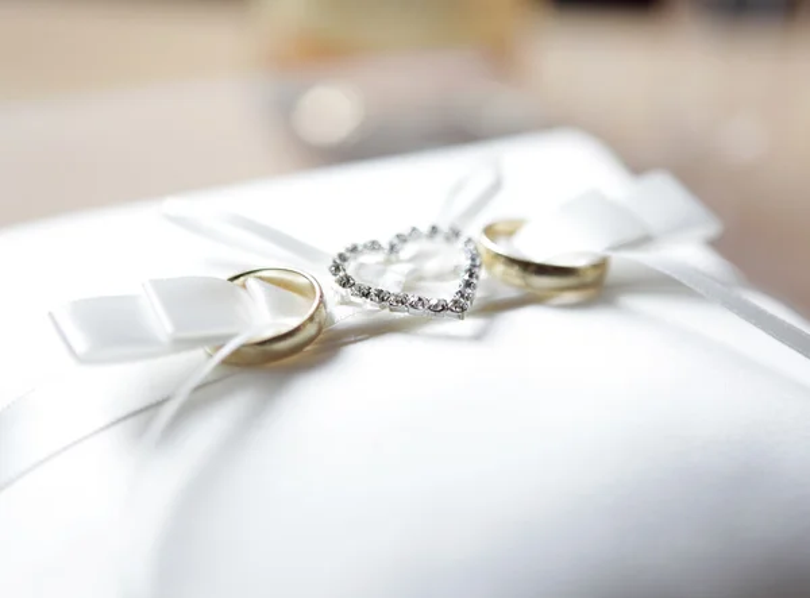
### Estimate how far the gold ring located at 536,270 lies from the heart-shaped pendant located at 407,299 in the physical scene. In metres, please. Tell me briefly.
That's roughly 0.02 m.

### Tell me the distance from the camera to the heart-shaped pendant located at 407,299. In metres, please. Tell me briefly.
Somewhere near 0.22 m.

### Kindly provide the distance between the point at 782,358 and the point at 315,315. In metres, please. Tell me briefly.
Close to 0.08 m.

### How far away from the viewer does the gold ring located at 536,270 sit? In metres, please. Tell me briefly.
The depth is 0.23 m.

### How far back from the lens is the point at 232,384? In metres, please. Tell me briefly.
Maybe 0.21 m.

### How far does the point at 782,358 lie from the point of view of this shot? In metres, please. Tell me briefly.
Close to 0.23 m.

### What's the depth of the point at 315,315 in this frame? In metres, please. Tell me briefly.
I'd estimate 0.21 m.

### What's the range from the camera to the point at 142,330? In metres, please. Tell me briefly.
It's about 0.21 m away.

